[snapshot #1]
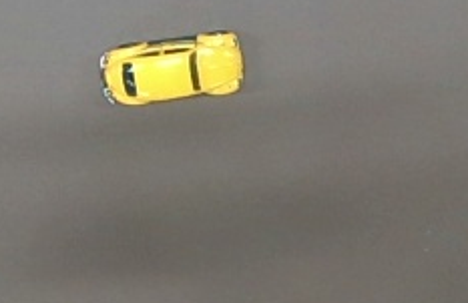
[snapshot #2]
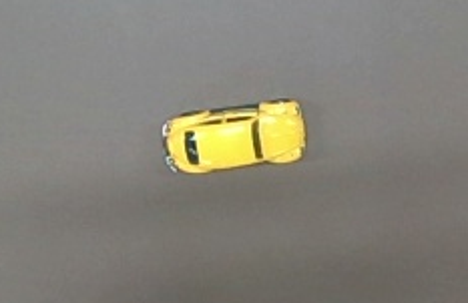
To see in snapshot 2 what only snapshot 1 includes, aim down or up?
Down
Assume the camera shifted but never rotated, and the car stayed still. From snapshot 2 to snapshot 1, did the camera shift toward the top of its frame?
No
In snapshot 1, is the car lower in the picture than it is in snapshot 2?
No
